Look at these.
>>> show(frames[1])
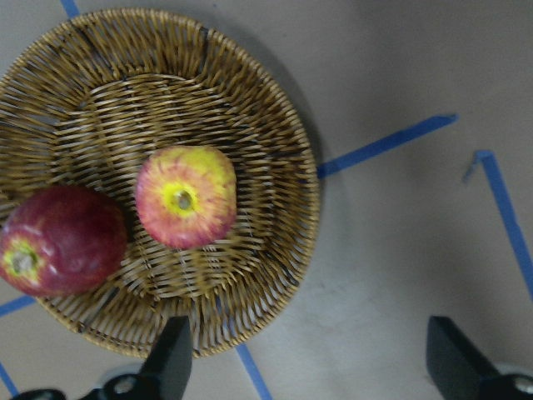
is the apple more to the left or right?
Left
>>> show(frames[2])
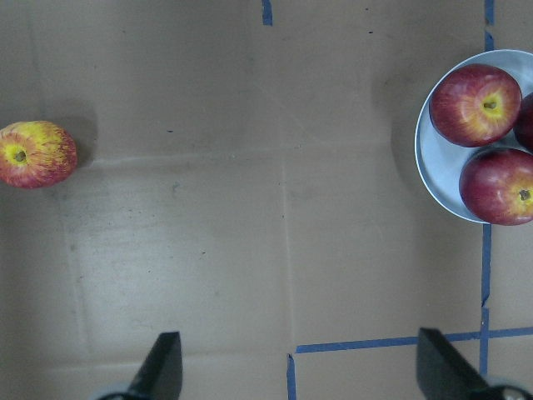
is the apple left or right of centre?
Right
